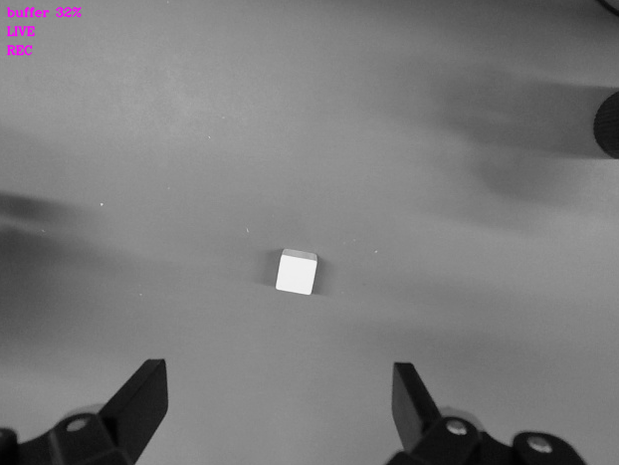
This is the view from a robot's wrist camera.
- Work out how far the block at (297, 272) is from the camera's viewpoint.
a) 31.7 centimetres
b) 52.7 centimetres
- b) 52.7 centimetres
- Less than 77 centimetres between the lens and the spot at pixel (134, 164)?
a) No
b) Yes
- b) Yes
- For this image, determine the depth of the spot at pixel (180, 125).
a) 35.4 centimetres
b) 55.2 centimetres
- b) 55.2 centimetres
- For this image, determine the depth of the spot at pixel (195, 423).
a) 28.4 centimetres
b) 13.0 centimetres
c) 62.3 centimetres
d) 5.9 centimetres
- c) 62.3 centimetres
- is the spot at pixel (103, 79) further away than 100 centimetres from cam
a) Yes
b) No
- b) No
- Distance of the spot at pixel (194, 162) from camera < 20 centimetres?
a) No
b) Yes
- a) No
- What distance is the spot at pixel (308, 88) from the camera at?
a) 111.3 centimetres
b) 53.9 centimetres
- b) 53.9 centimetres
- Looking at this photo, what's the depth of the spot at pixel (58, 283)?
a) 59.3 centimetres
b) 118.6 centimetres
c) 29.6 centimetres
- a) 59.3 centimetres
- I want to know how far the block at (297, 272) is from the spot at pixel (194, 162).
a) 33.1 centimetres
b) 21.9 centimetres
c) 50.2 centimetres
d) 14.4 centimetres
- b) 21.9 centimetres
